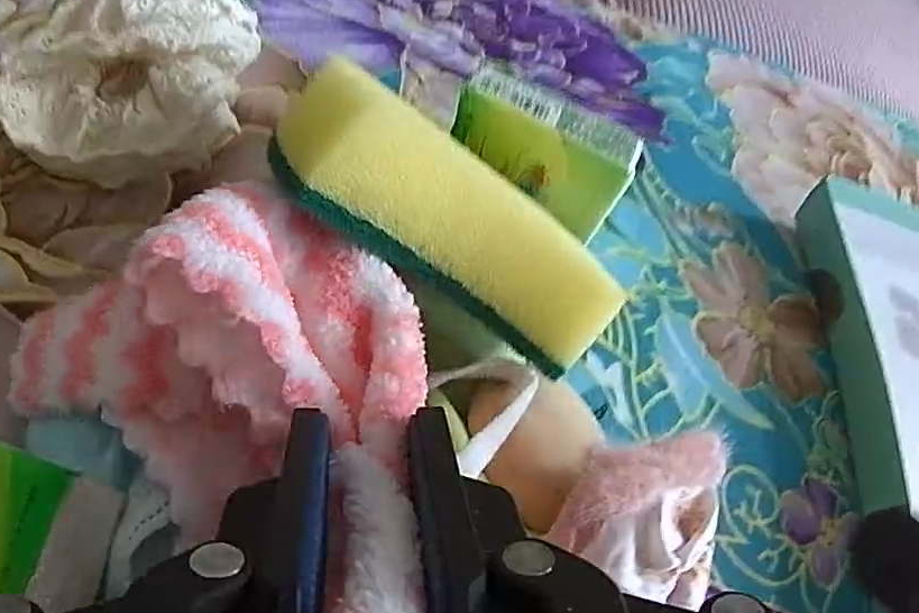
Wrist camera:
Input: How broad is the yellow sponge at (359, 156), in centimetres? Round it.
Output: 3 centimetres
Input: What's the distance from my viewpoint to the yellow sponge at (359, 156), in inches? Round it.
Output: 6 inches
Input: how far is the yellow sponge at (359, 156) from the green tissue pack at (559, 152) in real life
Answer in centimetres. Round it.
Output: 10 centimetres
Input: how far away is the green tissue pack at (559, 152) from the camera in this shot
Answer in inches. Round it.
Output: 9 inches
